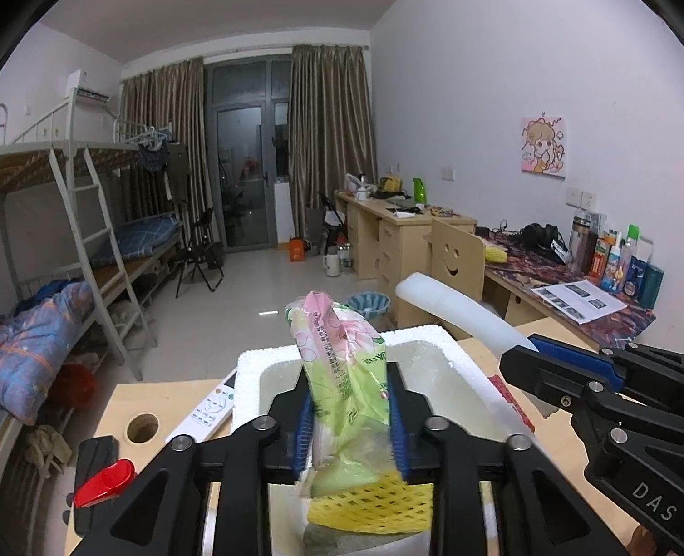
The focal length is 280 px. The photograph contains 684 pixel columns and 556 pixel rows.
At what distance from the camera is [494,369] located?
396 mm

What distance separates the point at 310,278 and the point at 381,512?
2.595 m

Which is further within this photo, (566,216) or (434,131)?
(434,131)

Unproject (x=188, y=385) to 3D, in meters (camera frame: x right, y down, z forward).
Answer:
(-0.249, 0.168, 0.376)

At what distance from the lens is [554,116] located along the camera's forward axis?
86.3 cm

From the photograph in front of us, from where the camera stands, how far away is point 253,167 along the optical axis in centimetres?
327.7

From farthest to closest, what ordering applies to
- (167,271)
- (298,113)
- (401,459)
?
(298,113) → (167,271) → (401,459)

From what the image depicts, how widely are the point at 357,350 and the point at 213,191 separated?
367.0cm

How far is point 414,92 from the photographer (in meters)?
2.097

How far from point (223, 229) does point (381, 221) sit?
245.5 centimetres

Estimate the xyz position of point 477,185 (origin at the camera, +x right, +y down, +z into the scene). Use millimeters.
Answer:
(867, -612, 1585)

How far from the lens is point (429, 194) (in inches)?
87.65

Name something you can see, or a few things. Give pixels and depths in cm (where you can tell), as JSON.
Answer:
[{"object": "red clip", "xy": [104, 483]}, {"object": "white foam box", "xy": [431, 340], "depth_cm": 22.0}, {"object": "green-and-pink bag", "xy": [345, 367], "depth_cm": 10.5}, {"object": "white remote", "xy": [211, 408], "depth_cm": 31.5}, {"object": "yellow net", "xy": [370, 504]}]

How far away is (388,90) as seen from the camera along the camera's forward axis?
8.486 ft

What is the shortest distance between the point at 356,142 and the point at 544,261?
2.912 meters

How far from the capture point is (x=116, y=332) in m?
1.174

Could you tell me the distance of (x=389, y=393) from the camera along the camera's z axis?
0.315ft

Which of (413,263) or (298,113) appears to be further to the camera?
(298,113)
